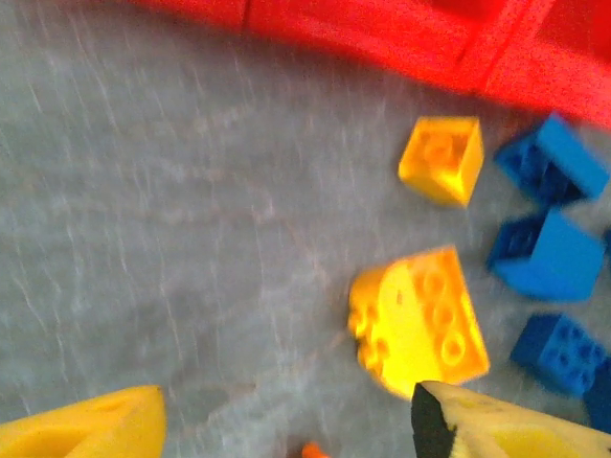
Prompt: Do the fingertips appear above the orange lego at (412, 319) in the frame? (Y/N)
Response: N

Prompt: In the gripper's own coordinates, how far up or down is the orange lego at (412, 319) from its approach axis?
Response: 3.2 centimetres down

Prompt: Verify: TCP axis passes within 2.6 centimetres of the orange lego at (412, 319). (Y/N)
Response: N

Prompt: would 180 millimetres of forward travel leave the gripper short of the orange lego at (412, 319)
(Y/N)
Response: N

